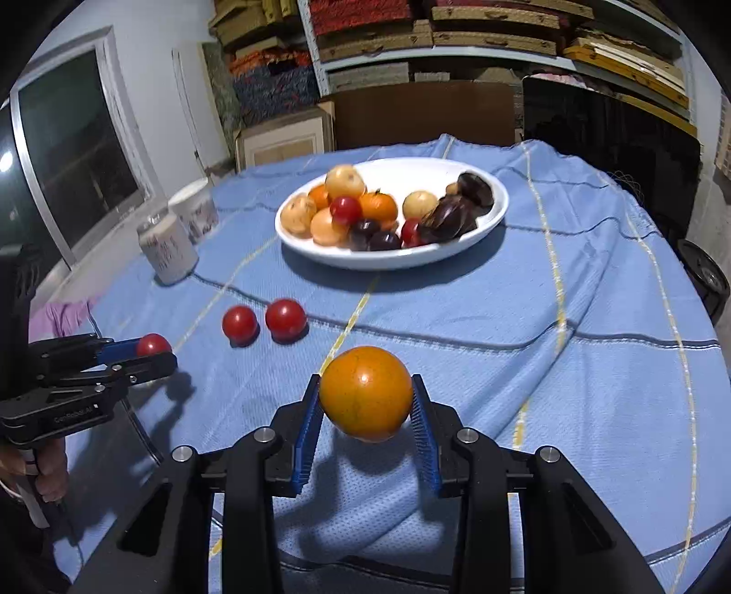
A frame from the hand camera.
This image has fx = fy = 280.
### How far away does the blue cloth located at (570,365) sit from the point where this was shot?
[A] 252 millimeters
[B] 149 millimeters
B

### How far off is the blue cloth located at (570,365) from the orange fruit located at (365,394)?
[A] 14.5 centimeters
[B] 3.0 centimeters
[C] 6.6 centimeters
A

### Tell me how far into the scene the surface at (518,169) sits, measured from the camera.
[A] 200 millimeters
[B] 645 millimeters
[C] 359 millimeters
C

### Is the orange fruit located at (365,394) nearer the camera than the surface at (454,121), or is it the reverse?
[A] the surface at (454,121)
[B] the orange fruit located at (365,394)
B

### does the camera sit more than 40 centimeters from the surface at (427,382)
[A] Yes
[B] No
B

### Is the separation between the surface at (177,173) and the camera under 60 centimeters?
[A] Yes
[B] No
B

